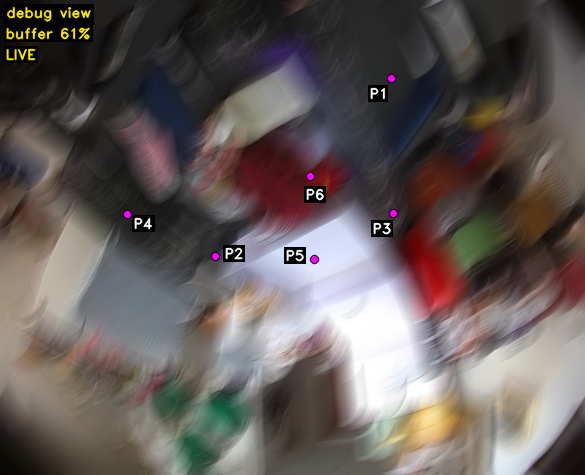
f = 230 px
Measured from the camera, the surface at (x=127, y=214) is 318 mm away.
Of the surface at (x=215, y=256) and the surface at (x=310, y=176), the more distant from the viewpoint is the surface at (x=215, y=256).
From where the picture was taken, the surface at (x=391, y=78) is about 187 mm away.
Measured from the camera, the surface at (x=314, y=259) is 437 mm away.
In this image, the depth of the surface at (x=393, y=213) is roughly 350 mm.
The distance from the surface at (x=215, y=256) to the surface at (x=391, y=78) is 400 mm.
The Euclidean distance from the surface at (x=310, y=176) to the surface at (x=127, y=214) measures 329 mm.
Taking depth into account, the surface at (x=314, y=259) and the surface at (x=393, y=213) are 177 mm apart.
